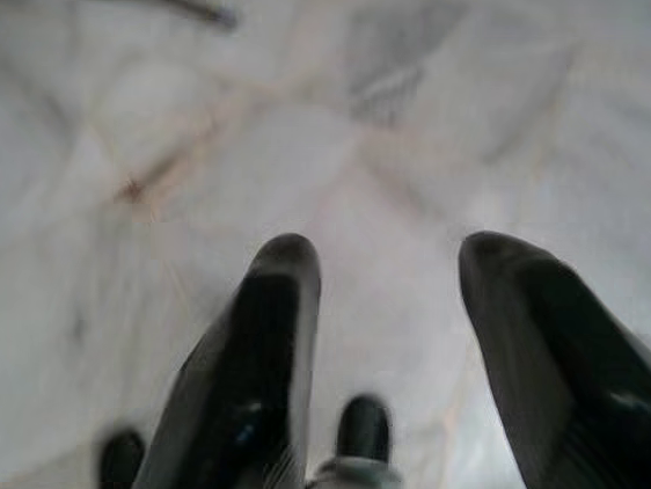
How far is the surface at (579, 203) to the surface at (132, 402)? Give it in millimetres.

It comes to 734 millimetres.

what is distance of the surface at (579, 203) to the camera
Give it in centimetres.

Its depth is about 71.1 centimetres.

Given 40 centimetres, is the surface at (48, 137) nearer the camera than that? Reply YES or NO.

NO

